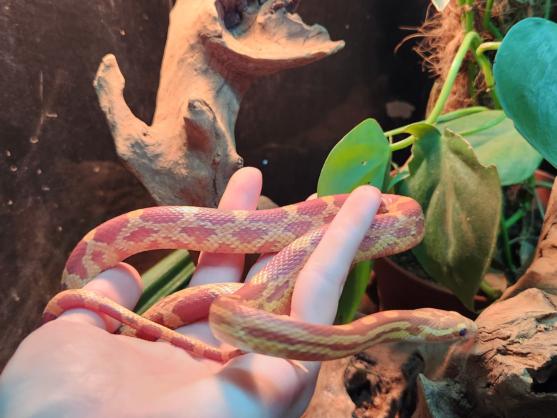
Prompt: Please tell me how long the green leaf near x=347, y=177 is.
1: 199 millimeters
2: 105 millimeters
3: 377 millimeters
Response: 2

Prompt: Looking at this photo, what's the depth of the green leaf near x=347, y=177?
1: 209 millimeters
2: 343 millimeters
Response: 1

